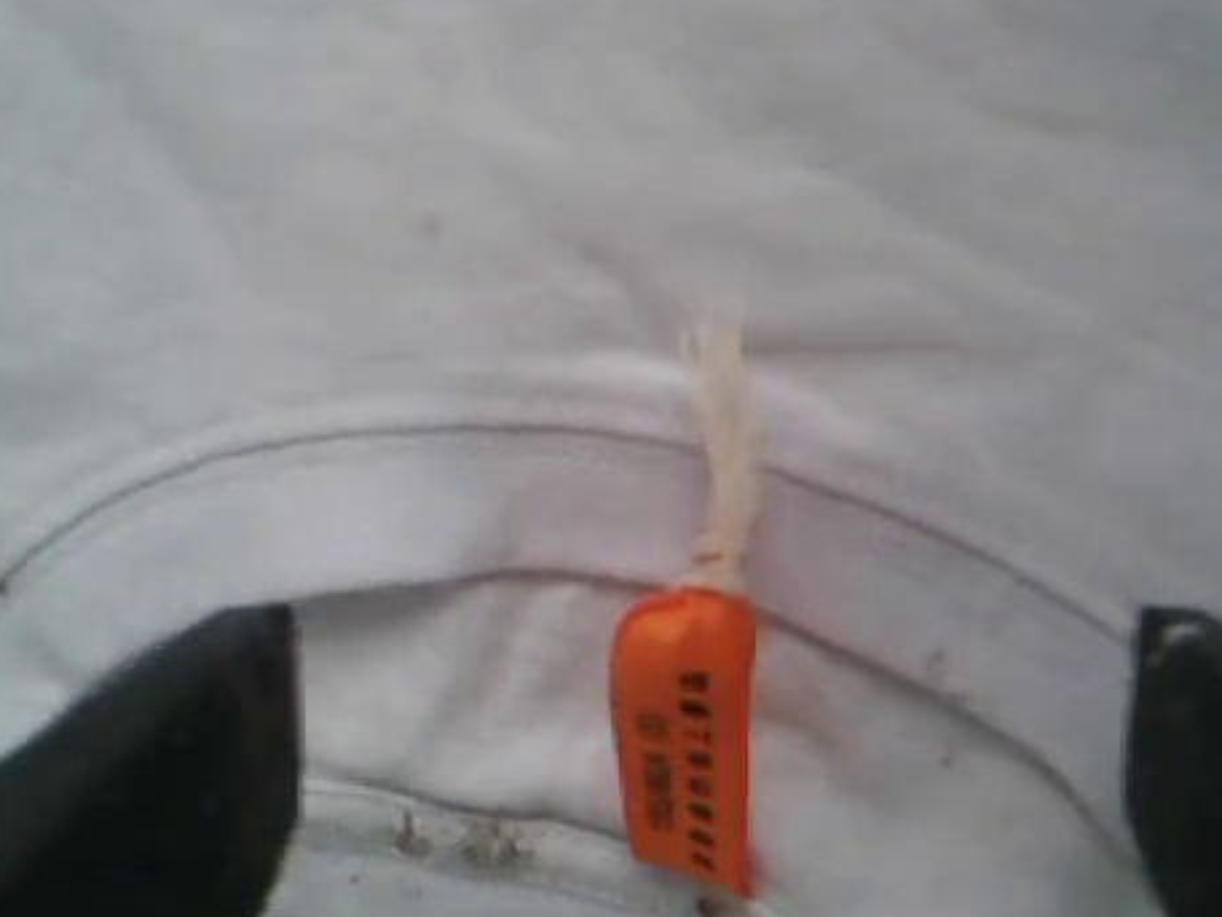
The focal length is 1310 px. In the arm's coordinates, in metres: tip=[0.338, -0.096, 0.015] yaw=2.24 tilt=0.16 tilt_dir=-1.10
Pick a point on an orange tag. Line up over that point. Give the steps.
Orange tag: at (682, 741)
Spot straight below the gripper: (734, 668)
Offset right in the image ≈ -0.005 m
Offset up in the image ≈ -0.010 m
Image right, in the arm's axes = (cos(yaw), sin(yaw)) = (cos(2.24), sin(2.24)) = (-0.620, 0.784)
Image up, in the arm's axes = (-sin(yaw), cos(yaw)) = (-0.784, -0.620)
Move = offset right · image right + offset up · image up = -0.005 · (-0.620, 0.784) + (-0.010) · (-0.784, -0.620) = (0.011, 0.002) m
New position = tip + move = (0.338, -0.096) + (0.011, 0.002) = (0.349, -0.094) m
Distance to move = √(0.011² + 0.002²) = 0.011 m
Lined up before the move (within 0.02 m)? 0.011 < 0.02, so yes
